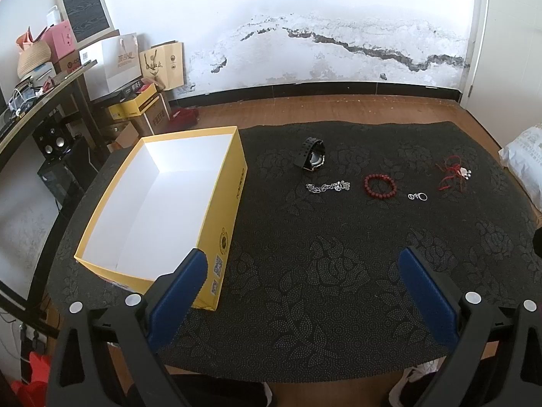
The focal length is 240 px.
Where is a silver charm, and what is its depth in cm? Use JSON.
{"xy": [341, 185], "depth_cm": 45.4}
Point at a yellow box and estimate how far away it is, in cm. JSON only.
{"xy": [141, 232], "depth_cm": 38.5}
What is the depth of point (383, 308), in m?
0.285
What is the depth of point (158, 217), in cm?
41.0
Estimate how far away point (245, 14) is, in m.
1.233
